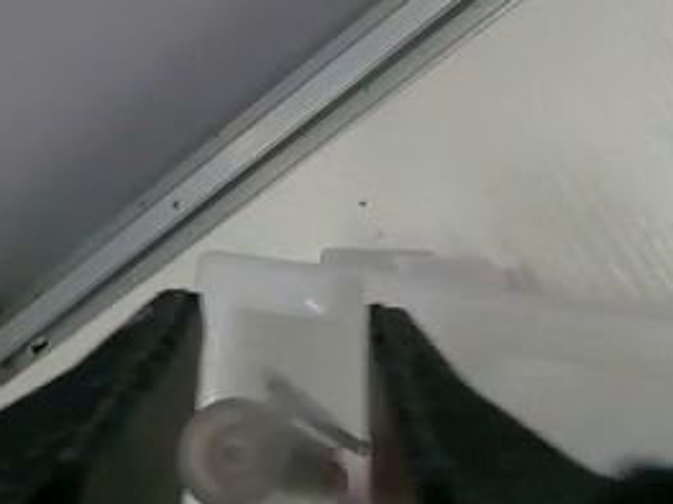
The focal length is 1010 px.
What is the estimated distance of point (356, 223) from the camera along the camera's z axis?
0.270 m

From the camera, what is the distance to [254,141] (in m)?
0.308

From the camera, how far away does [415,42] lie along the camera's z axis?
0.279 meters

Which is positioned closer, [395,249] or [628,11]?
[628,11]

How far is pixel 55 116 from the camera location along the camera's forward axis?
11.15 inches

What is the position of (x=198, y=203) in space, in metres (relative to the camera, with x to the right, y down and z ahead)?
(-0.043, -0.015, 0.314)

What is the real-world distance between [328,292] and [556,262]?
0.263 ft

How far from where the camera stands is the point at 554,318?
0.166 metres

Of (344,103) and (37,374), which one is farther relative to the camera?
(37,374)

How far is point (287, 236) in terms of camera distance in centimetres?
28.0

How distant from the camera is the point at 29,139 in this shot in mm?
288

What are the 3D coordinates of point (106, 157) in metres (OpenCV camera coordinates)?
(-0.072, -0.030, 0.313)

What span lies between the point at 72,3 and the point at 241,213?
0.077 meters

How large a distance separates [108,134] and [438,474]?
23.8 cm

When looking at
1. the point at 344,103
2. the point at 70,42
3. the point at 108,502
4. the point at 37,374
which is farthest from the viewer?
the point at 37,374

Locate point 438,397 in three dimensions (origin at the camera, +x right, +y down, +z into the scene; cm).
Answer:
(1.1, 1.5, 10.5)

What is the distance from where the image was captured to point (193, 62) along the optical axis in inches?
11.40

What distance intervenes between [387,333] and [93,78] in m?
0.174

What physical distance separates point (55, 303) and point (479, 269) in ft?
0.519

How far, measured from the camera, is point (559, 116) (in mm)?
244

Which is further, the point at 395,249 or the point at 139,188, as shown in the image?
the point at 139,188

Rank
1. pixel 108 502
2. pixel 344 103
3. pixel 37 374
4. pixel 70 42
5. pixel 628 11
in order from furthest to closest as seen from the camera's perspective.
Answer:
pixel 37 374 → pixel 344 103 → pixel 70 42 → pixel 628 11 → pixel 108 502

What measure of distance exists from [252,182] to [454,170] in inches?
2.79
